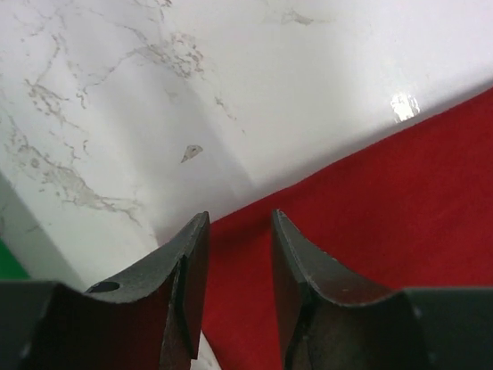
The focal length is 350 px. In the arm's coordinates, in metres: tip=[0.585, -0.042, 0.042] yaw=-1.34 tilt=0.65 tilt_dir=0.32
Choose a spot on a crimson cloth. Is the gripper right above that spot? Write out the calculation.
Crimson cloth: at (420, 209)
Going straight down, the gripper lands at: (242, 202)
Offset right in the picture ≈ 0.086 m
Offset up in the picture ≈ -0.003 m
Picture right, in the arm's axes = (cos(yaw), sin(yaw)) = (cos(-1.34), sin(-1.34)) = (0.229, -0.973)
Picture up, in the arm's axes = (-sin(yaw), cos(yaw)) = (0.973, 0.229)
Move = offset right × picture right + offset up × picture up = 0.086 × (0.229, -0.973) + (-0.003) × (0.973, 0.229) = (0.017, -0.084) m
Target = tip + move = (0.585, -0.042) + (0.017, -0.084) = (0.602, -0.126) m
Length of the move = √(0.017² + (-0.084)²) = 0.086 m
Lined up (within 0.02 m)? 0.086 ≥ 0.02, so no
